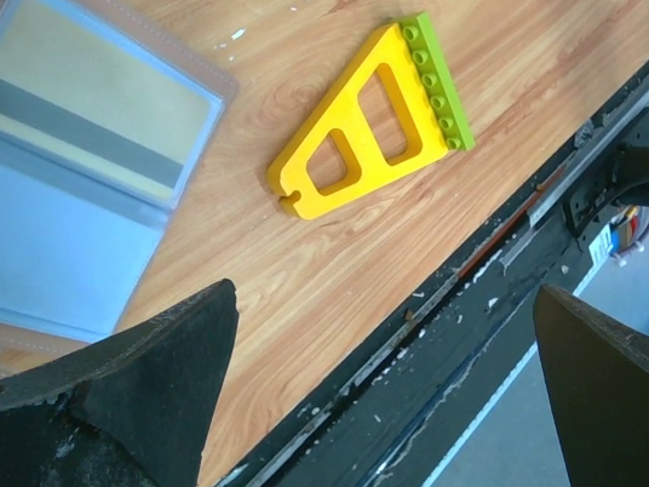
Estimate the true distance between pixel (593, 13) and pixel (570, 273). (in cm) about 25.5 cm
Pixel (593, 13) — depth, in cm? about 46.7 cm
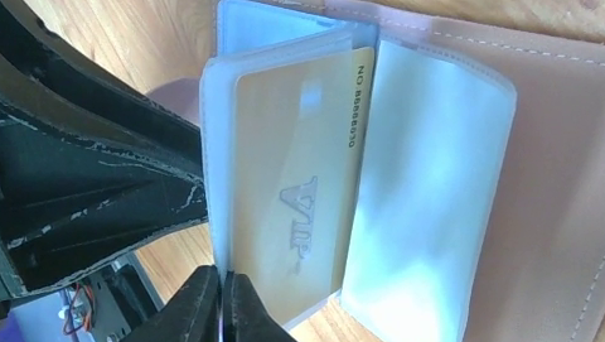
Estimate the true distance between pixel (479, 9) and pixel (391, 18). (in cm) about 2.6 cm
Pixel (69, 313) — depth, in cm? about 45.1 cm
